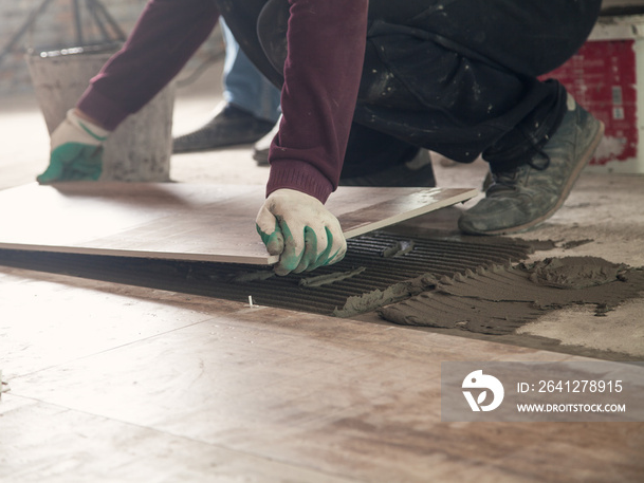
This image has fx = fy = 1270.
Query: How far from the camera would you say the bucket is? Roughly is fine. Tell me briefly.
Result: Depth: 2.6 metres.
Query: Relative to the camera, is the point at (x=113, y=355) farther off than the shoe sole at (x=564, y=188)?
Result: Nope.
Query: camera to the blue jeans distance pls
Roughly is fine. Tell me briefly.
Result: 3.1 metres from the camera.
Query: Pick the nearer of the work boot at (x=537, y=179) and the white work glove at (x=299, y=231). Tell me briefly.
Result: The white work glove, I think.
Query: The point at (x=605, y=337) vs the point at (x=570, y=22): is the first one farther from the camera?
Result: Nope.
